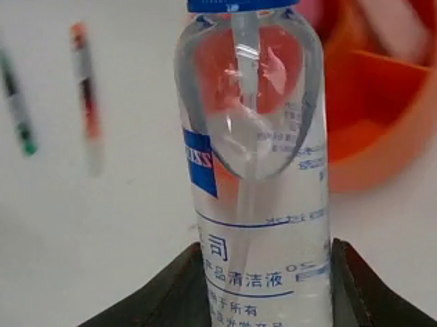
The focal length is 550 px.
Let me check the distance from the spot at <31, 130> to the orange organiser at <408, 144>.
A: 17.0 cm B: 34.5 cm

B: 34.5 cm

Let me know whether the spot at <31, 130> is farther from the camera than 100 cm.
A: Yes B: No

B: No

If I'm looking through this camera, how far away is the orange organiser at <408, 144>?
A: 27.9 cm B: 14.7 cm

A: 27.9 cm

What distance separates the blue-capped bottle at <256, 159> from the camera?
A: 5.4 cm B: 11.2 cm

B: 11.2 cm

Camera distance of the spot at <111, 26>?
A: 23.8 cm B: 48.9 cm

B: 48.9 cm

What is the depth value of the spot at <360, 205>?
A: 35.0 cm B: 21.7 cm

A: 35.0 cm

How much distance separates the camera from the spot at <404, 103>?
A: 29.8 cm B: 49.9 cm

A: 29.8 cm

